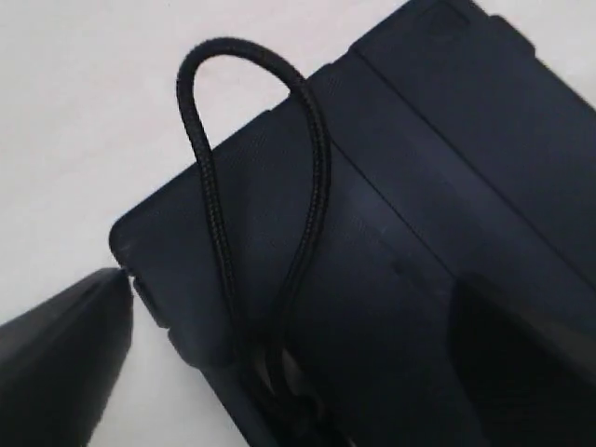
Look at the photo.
estimated depth of the spot at pixel (384, 102) = 0.205 meters
depth reading for the spot at pixel (388, 321) = 0.184 meters
which farther the spot at pixel (245, 392) or the spot at pixel (117, 413) = the spot at pixel (117, 413)
